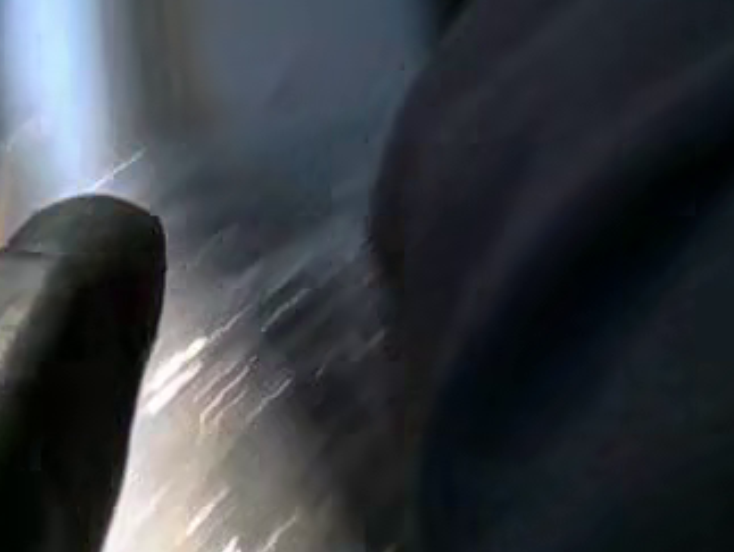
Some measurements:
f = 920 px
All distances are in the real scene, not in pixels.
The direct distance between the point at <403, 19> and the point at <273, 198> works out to 0.07 metres.
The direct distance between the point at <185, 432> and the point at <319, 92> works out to 0.11 metres.
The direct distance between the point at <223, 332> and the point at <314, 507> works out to 0.04 metres.
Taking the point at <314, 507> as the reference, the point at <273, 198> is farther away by 0.07 metres.
